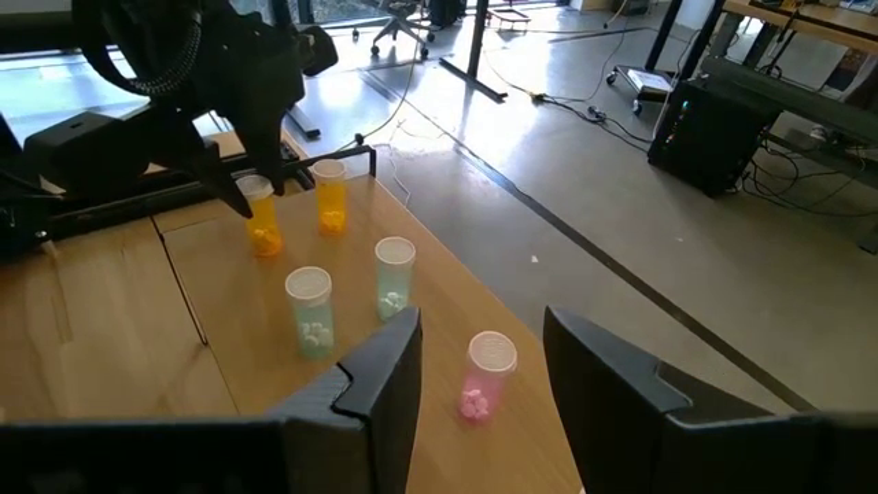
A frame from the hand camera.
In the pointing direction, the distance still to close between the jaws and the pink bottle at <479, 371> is 10cm.
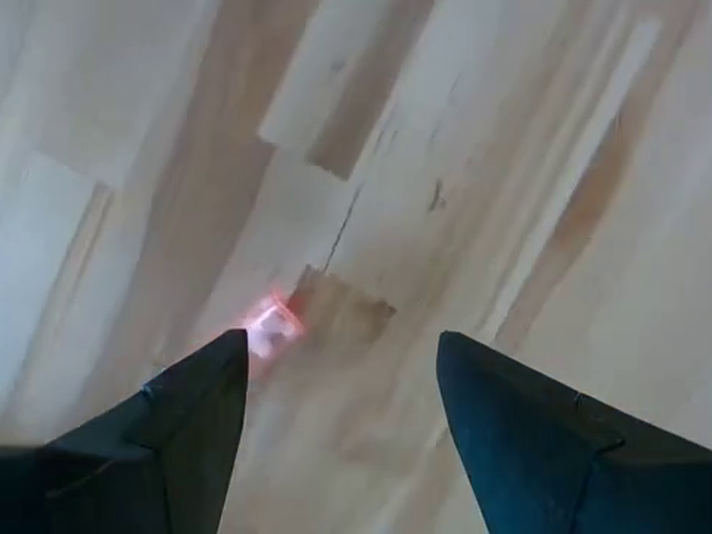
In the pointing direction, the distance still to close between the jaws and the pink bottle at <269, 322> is 11cm.
